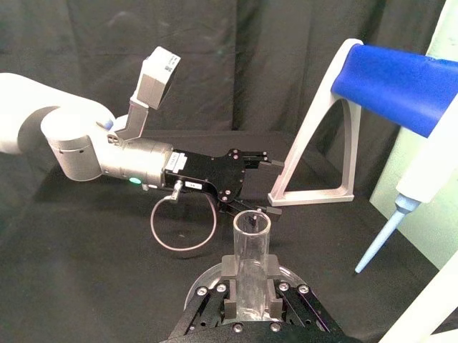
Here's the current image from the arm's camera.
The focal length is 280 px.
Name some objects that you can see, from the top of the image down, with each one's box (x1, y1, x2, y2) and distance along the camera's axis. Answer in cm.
1. white plastic stand: [268, 39, 363, 206], 42.2 cm
2. white plastic stand: [379, 252, 458, 343], 22.8 cm

